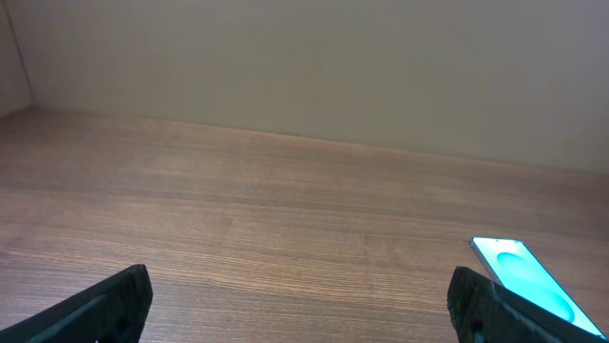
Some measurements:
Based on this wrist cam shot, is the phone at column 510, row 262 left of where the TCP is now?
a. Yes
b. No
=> b.
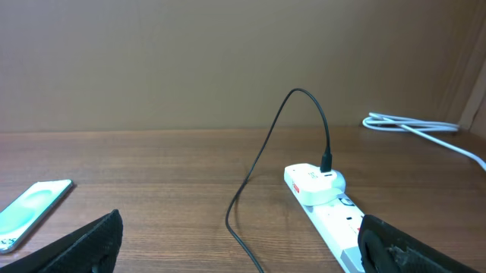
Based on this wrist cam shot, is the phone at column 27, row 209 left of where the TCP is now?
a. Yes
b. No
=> a.
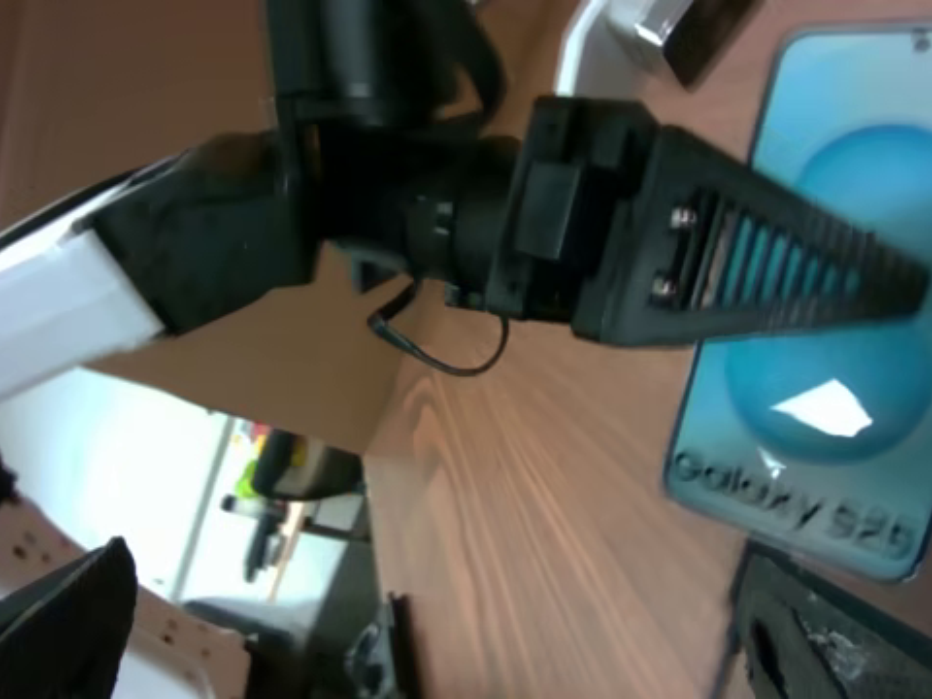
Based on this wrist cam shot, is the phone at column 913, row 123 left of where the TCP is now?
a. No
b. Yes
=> a.
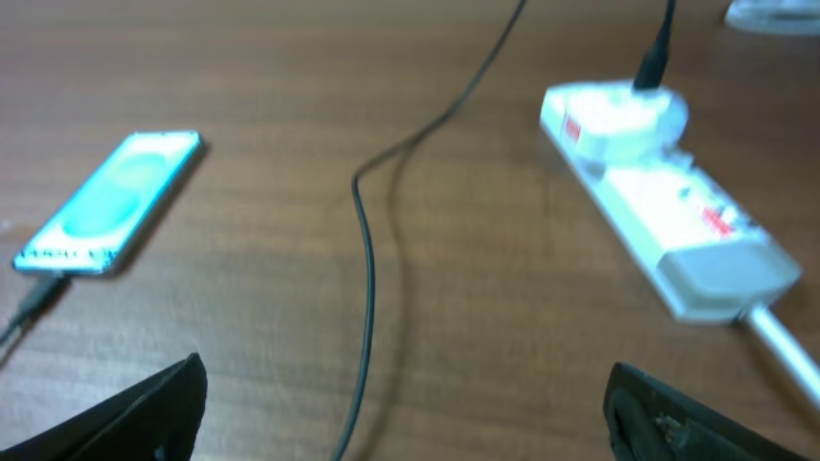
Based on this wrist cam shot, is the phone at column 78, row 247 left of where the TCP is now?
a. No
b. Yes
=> b.
